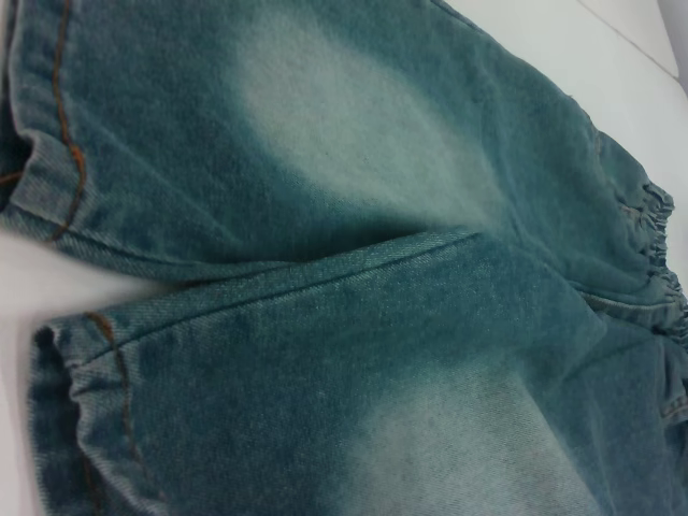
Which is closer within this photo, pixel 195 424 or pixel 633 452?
pixel 195 424

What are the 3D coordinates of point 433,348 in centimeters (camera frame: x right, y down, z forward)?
(4.0, 3.6, 27.2)

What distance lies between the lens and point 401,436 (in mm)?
261

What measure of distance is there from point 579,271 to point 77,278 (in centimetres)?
30.8

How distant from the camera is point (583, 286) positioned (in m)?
0.40

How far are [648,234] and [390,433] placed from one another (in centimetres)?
32.9

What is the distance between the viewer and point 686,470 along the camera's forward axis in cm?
44.1

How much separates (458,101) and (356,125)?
0.10 meters

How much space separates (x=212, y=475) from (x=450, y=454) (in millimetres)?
121

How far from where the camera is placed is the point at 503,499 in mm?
295

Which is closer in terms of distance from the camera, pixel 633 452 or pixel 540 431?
pixel 540 431

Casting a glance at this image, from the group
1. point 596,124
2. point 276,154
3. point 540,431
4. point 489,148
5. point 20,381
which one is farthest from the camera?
point 596,124

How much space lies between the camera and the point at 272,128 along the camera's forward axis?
0.26 m

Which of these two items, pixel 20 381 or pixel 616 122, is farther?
pixel 616 122

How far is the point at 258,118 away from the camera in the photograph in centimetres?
25.5

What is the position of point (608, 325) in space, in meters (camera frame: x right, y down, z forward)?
(0.157, 0.037, 0.380)

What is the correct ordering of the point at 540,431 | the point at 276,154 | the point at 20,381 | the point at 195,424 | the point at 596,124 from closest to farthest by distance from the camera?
the point at 20,381 → the point at 195,424 → the point at 276,154 → the point at 540,431 → the point at 596,124

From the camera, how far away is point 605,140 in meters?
0.48

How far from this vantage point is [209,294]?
20.2 centimetres

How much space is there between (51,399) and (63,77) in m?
0.10

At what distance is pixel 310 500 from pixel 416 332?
0.251 feet

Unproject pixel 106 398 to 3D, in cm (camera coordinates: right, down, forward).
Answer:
(-6.1, 3.7, 17.6)

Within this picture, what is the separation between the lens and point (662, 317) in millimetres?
447
